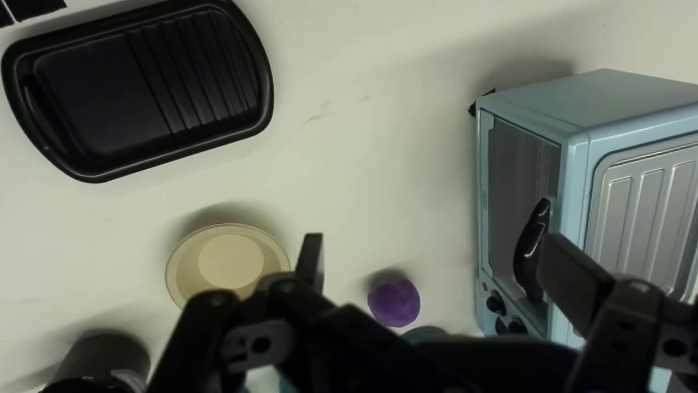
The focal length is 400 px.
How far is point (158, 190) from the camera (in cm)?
49.4
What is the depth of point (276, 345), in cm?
11.7
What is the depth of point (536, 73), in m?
0.54
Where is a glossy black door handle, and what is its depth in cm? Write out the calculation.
Position in the image: (527, 256)
Edge pixels: (526, 295), (534, 208)
Apparent size = √((534 - 526)² + (295 - 208)²) = 87 px
True size ≈ 10.1 cm
Distance from the camera = focal length × true size / apparent size = 400 × 10.1 / 87 = 46.4 cm
